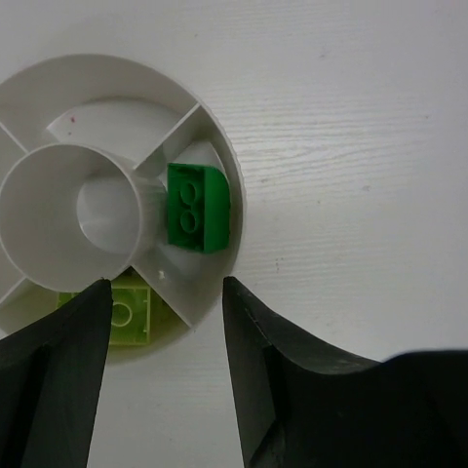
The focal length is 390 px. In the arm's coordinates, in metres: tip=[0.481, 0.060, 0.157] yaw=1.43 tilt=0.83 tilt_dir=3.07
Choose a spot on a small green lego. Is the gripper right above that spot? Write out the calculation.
Small green lego: pixel (199, 192)
Going straight down, the gripper lands at: (179, 269)
Error right in the image: about 0.011 m
Error up in the image: about 0.039 m
Image right, in the arm's axes = (cos(yaw), sin(yaw)) = (cos(1.43), sin(1.43)) = (0.140, 0.990)
Image up, in the arm's axes = (-sin(yaw), cos(yaw)) = (-0.990, 0.140)
Move = error right * image right + error up * image up = 0.011 * (0.140, 0.990) + 0.039 * (-0.990, 0.140) = (-0.037, 0.016) m
Goal = tip + move = (0.481, 0.060) + (-0.037, 0.016) = (0.444, 0.076) m
Distance to move = sqrt((-0.037)^2 + 0.016^2) = 0.040 m
Lined up (within 0.02 m)? 0.040 >= 0.02, so no
